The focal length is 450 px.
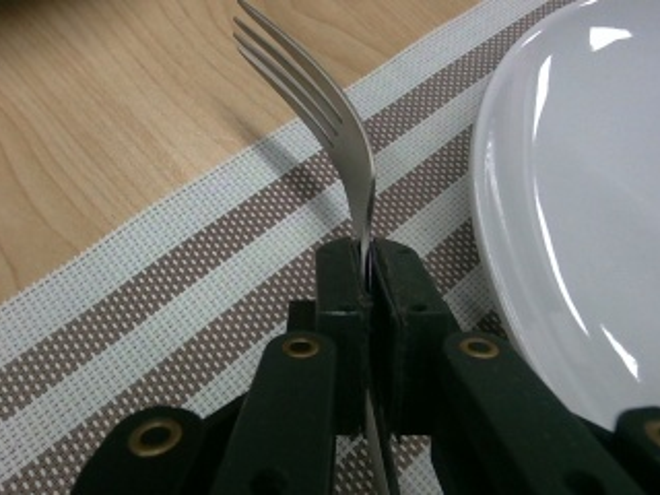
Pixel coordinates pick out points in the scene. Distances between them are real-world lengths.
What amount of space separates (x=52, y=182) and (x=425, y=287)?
10.8 centimetres

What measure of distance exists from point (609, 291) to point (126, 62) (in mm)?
163

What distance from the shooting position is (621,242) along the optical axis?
132 mm

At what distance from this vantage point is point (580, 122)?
14.7cm

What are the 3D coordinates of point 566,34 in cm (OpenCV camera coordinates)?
(7.9, -7.2, 15.0)

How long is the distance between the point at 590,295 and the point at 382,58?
0.102 m

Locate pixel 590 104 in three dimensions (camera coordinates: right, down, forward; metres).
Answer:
(0.087, -0.048, 0.150)

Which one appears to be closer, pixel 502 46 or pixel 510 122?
pixel 510 122

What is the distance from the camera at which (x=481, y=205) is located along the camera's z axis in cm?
11.3

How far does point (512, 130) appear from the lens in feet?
0.441

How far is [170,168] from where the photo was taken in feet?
0.428

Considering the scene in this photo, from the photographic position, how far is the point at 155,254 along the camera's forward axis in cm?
11.8

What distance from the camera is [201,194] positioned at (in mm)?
127

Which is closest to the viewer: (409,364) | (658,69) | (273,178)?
(409,364)

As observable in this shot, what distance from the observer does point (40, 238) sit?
0.117 meters

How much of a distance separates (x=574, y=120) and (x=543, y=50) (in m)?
0.025

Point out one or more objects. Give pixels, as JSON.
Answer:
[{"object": "fork", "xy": [324, 118]}]

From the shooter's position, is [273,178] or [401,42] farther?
[401,42]
